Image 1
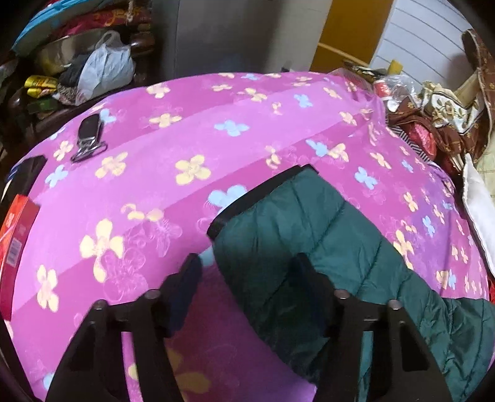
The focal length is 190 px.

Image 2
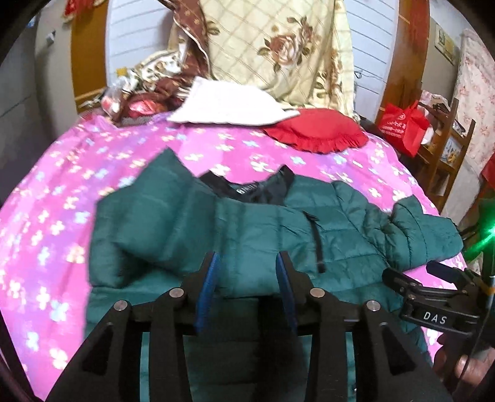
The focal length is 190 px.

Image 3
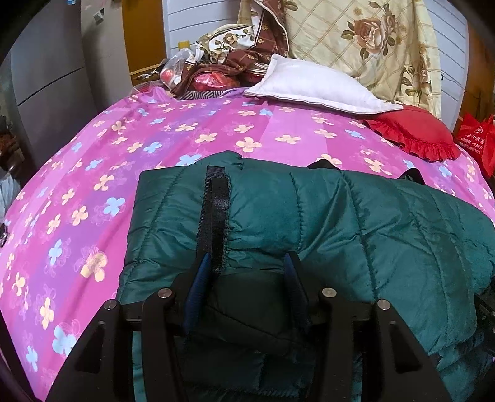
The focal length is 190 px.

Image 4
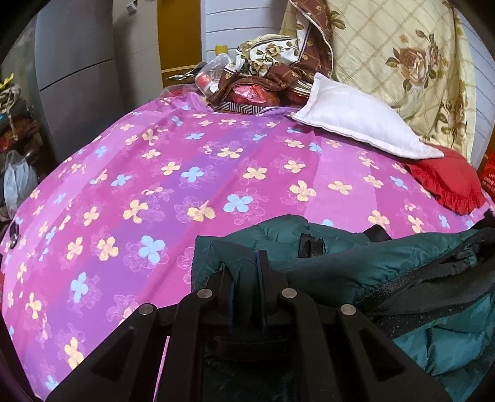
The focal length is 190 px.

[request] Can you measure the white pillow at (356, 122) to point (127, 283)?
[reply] 0.556 meters
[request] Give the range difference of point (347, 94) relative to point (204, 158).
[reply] 0.111 meters
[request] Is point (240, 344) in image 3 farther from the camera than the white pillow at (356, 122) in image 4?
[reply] no
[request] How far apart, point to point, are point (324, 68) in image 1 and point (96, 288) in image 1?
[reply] 1.253 meters
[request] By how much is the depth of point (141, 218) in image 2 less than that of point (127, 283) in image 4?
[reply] 0.029 meters
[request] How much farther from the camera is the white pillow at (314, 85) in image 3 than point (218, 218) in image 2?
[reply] 0.189 meters
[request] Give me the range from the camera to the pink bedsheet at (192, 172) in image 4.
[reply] 0.318 meters
